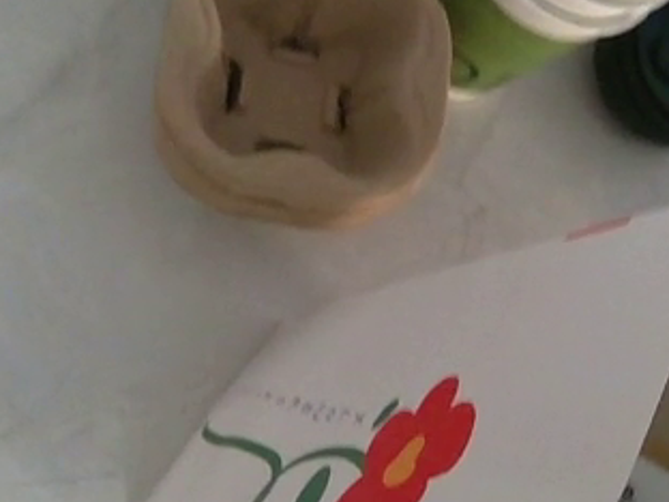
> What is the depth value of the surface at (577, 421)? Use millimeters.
roughly 133 mm
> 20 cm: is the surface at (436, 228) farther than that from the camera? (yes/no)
yes
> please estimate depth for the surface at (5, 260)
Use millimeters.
roughly 344 mm
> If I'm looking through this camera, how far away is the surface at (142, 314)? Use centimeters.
roughly 35.7 cm
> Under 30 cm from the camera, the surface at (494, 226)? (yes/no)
no
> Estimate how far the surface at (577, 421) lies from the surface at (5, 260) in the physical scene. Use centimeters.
roughly 27.3 cm
